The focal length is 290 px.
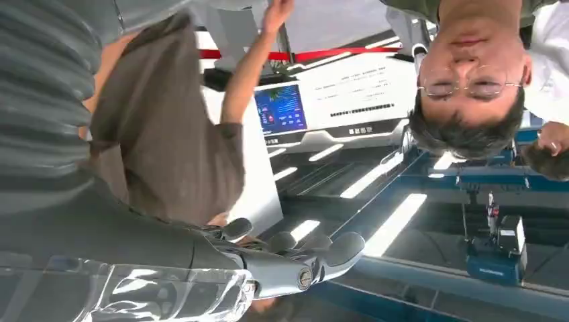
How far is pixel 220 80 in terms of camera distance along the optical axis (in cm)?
127.7
